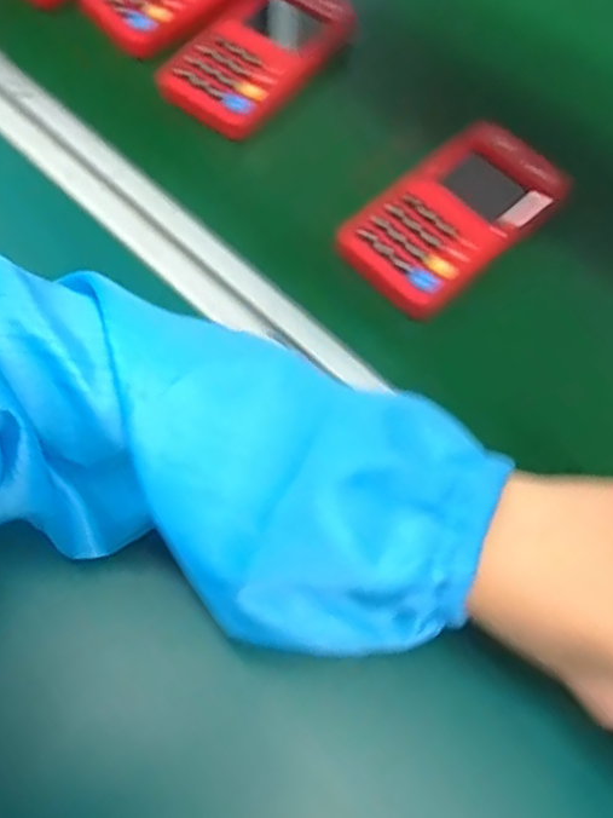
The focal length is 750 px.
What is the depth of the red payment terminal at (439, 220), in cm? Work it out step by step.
Edge pixels: (370, 284), (530, 146)
Physical span ≈ 12.7 cm
Span in the image = sqrt((530 - 370)^2 + (284 - 146)^2) = 211 px
Distance from the camera = focal length * physical span / span in the image = 750 * 12.7 / 211 = 45.1 cm
